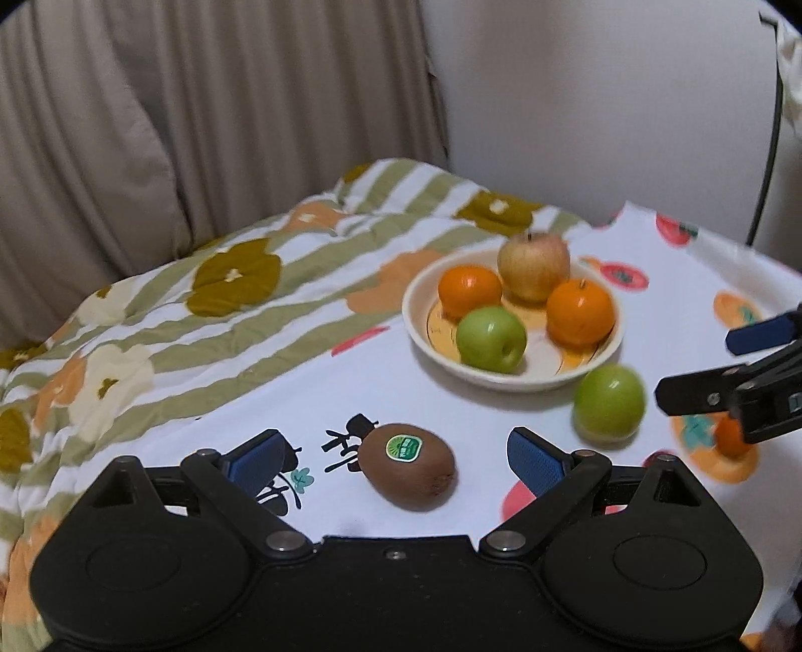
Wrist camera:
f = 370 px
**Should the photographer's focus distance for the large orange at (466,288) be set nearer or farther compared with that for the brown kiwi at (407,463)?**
Farther.

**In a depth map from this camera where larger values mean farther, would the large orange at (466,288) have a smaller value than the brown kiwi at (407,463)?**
No.

